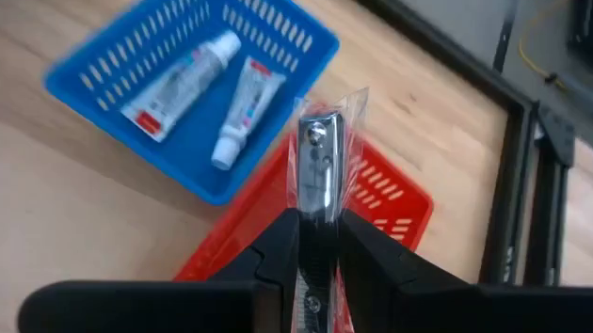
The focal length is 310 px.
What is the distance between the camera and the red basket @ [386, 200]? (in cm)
24.0 cm.
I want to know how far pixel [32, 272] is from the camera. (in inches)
7.0 in.
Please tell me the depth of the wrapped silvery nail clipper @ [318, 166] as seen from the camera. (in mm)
95 mm.
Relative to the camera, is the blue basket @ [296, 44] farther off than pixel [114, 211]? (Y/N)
Y.
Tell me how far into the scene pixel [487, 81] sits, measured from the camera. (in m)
0.352 m.
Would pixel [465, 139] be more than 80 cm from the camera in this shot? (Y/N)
N.
